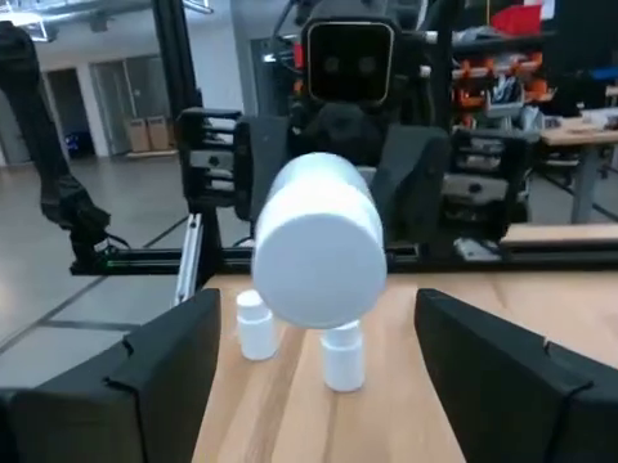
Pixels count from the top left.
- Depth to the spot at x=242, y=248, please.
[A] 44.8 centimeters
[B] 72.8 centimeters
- B
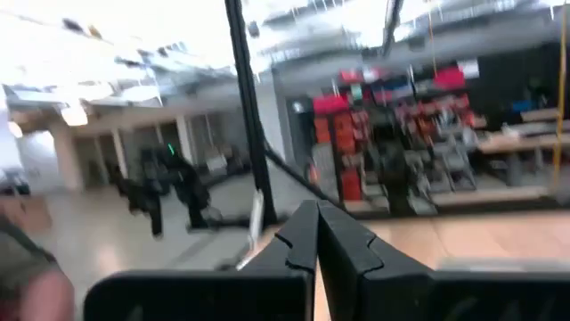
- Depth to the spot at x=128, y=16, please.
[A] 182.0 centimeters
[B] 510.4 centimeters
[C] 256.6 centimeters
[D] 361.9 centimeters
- D
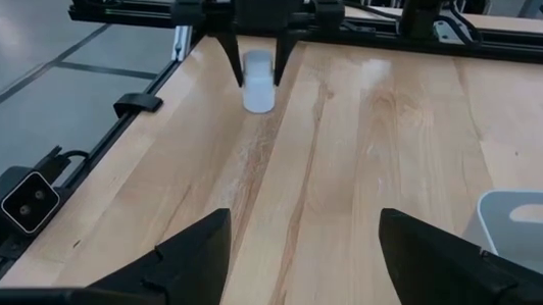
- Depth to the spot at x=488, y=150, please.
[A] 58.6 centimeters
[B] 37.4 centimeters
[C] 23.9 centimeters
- B
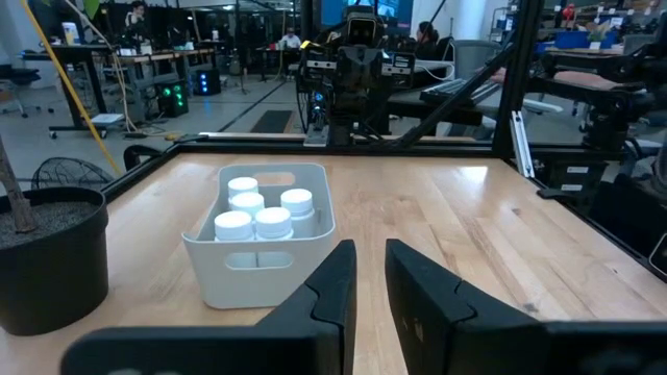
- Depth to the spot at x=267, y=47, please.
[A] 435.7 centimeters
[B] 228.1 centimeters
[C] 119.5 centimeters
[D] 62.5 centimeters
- A
